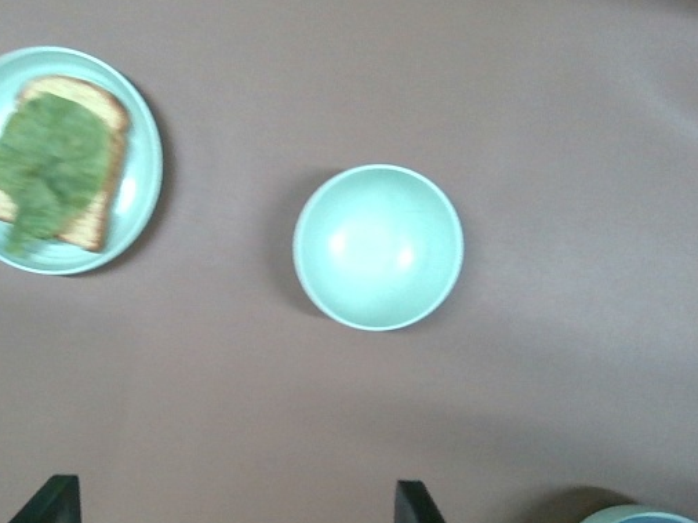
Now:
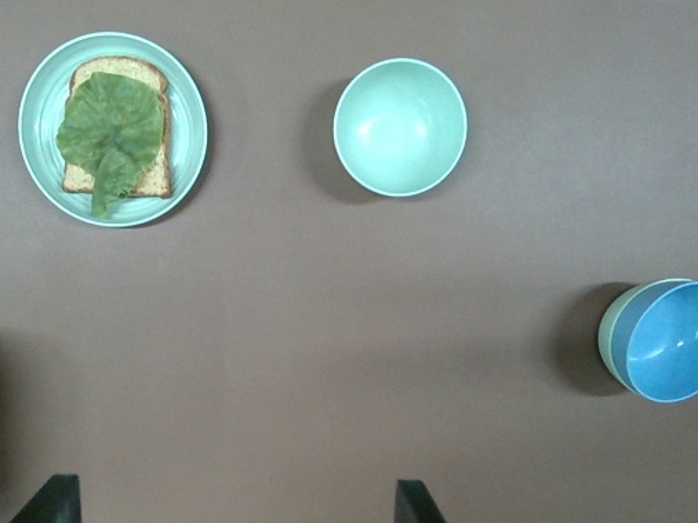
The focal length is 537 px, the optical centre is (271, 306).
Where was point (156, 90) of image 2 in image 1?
[110, 128]
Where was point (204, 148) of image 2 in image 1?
[152, 207]
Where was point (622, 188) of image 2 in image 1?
[636, 382]
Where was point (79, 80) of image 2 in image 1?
[28, 95]
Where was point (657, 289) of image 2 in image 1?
out of view
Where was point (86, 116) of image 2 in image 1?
[24, 138]
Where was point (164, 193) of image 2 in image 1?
[92, 247]
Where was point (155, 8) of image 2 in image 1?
[139, 36]
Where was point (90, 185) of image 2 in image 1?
[10, 215]
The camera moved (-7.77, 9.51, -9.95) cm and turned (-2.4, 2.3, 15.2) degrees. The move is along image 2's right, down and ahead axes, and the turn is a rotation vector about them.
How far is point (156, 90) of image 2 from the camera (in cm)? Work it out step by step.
Same point in image 1: (110, 128)
Lens distortion: small
With the camera's turn undone = (110, 128) rotated by (2.4, -2.3, -15.2) degrees = (39, 153)
Shift in x = 39 − 156 = -117 px
Pixels from centre = 39 − 271 = -232 px
Depth = (focal length × move right − pixels from centre × move ahead) ÷ shift = (537 × (-7.77) − (-232) × (-9.95)) ÷ (-117) = (-4172.49 − 2308.4) ÷ (-117) = -6480.89 ÷ (-117) = 55.4 cm
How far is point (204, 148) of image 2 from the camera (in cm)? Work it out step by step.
Same point in image 1: (152, 207)
Lens distortion: small
With the camera's turn undone = (152, 207) rotated by (2.4, -2.3, -15.2) degrees = (103, 221)
Shift in x = 103 − 204 = -101 px
Pixels from centre = 103 − 271 = -168 px
Depth = (focal length × move right − pixels from centre × move ahead) ÷ shift = (537 × (-7.77) − (-168) × (-9.95)) ÷ (-101) = (-4172.49 − 1671.6) ÷ (-101) = -5844.09 ÷ (-101) = 57.9 cm
